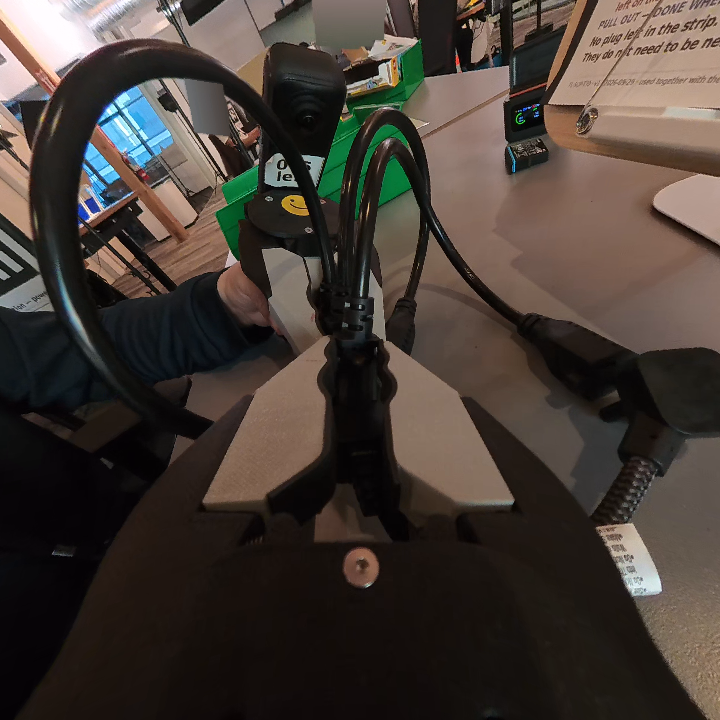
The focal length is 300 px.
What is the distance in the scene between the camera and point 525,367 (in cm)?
18.9

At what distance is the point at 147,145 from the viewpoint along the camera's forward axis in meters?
4.923

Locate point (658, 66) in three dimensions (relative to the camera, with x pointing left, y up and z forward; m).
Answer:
(-0.145, 0.143, 0.147)

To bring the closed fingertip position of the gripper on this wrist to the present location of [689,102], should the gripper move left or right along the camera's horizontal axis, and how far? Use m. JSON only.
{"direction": "right", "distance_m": 0.148}

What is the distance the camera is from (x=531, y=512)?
2.44 inches

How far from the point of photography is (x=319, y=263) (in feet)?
0.715

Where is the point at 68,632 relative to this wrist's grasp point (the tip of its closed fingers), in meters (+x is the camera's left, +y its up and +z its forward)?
(0.244, -0.242, 0.100)

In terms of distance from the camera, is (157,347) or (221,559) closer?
(221,559)

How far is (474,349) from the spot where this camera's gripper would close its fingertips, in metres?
0.102

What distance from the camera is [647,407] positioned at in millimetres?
117

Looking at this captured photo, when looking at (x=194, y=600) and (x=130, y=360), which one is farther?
(x=130, y=360)

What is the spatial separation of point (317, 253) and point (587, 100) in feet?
0.616

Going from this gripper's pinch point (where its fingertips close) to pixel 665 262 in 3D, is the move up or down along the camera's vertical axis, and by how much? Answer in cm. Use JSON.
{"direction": "up", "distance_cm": 5.0}

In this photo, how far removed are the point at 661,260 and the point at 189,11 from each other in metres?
1.822

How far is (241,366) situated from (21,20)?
631.3cm

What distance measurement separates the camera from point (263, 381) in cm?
28.6

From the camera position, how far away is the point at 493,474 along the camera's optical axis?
7.0 cm

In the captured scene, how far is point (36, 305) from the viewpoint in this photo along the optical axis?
1.998ft

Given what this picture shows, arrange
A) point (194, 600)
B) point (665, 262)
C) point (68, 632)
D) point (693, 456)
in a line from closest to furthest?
point (194, 600) → point (693, 456) → point (665, 262) → point (68, 632)

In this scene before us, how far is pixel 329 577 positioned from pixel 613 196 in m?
0.359

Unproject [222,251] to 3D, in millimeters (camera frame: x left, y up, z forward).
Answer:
(1564, 1243, 3448)

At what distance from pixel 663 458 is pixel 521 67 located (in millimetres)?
521

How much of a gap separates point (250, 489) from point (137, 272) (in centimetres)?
235.7

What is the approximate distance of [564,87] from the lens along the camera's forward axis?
0.196 m

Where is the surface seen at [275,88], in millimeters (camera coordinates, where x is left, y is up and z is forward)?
(45, 145, 162)

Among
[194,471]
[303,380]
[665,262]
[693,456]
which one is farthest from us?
[665,262]

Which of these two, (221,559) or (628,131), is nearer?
(221,559)
